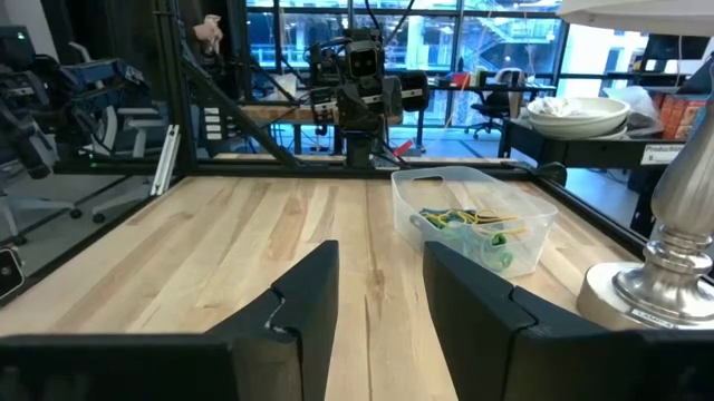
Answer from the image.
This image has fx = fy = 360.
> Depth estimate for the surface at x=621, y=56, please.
about 424.7 cm
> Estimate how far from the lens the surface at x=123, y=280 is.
about 40.7 cm
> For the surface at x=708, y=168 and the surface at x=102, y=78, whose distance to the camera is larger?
the surface at x=102, y=78
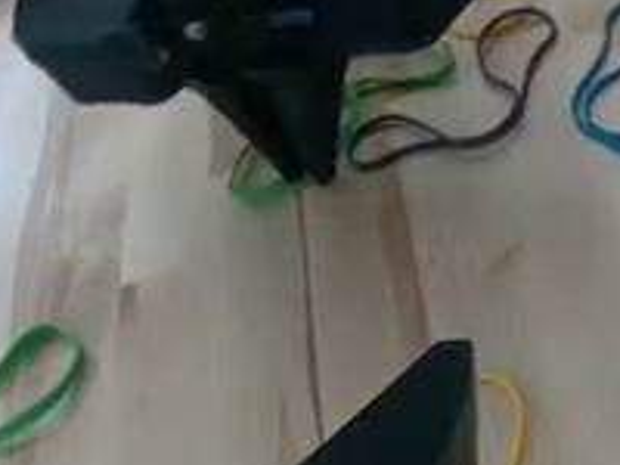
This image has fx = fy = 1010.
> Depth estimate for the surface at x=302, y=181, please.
about 43.7 cm
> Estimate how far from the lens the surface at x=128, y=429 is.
about 39.4 cm
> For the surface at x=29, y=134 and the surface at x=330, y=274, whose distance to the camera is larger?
the surface at x=29, y=134
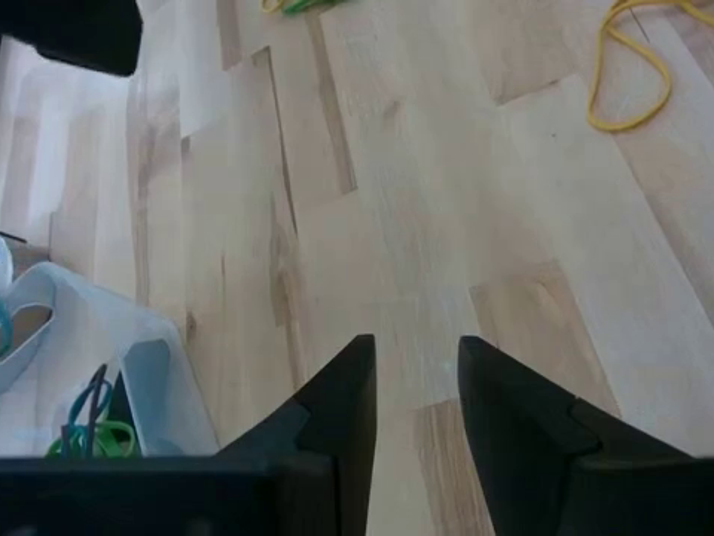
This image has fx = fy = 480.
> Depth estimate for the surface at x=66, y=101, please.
about 47.3 cm
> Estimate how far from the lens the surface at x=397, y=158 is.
about 27.6 cm
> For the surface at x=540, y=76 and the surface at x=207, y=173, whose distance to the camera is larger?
the surface at x=207, y=173
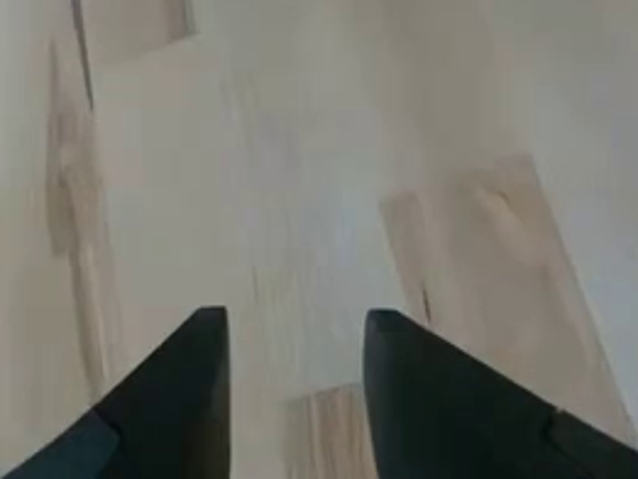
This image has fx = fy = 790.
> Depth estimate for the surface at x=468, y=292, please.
about 21.8 cm
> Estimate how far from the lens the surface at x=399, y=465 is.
about 9.3 cm
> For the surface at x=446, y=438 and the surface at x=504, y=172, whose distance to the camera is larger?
the surface at x=504, y=172
